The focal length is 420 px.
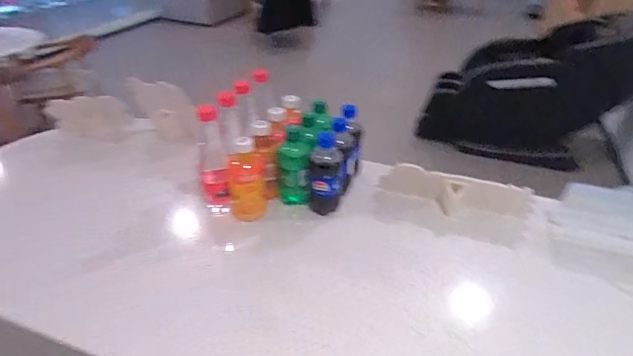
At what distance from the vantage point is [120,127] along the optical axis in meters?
1.03

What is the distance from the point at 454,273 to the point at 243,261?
34.9 centimetres

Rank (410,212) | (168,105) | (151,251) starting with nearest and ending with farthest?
(151,251) → (410,212) → (168,105)

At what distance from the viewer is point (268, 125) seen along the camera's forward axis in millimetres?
786

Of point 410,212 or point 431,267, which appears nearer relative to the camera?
point 431,267

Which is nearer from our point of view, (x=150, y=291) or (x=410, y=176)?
(x=150, y=291)

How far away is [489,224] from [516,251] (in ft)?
0.24

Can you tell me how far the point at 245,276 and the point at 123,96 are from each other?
575 mm

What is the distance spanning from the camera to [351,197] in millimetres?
857

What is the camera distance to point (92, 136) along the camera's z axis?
40.15 inches

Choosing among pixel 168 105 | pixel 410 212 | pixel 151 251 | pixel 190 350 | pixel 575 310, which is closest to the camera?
pixel 190 350

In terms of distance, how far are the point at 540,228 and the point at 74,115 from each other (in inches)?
40.53

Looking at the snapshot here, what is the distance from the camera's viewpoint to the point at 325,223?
78.6cm

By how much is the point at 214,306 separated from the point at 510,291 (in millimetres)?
454

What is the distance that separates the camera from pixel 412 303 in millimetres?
633

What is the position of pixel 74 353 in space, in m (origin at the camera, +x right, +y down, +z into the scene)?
(-0.321, 0.233, 0.563)

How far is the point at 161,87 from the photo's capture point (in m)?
0.93

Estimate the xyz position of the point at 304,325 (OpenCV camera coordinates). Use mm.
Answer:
(-17, 210, 597)

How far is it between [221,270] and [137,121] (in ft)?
1.71

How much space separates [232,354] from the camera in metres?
0.56

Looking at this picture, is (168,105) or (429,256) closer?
(429,256)

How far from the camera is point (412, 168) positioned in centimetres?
82.5

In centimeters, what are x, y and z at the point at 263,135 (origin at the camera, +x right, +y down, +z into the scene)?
(-9.7, -7.9, 77.6)
